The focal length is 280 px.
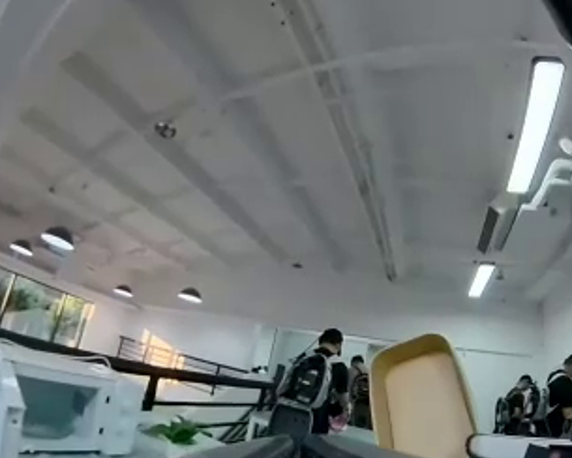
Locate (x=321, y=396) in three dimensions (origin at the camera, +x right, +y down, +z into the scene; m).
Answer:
(0.238, 1.110, 1.643)

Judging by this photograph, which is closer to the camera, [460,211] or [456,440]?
[456,440]

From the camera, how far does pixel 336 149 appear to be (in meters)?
3.354

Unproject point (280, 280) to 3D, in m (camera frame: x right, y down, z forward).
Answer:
(-0.136, 1.202, 6.547)

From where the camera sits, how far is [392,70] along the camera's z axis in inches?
85.40

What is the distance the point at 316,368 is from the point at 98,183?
5122mm

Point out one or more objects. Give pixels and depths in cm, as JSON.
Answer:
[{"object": "microwave", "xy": [77, 400], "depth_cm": 70.8}]

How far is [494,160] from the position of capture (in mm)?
2512

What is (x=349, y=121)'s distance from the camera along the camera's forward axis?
256.7 cm

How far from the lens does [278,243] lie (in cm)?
605.3

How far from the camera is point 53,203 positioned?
5.610 m

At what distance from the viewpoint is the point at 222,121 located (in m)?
3.277

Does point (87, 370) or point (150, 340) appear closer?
point (87, 370)

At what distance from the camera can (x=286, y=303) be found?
622.5 cm

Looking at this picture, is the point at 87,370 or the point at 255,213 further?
the point at 255,213

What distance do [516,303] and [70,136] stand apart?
830.5cm

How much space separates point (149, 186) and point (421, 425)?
5.538 metres

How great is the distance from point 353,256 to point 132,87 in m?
4.663
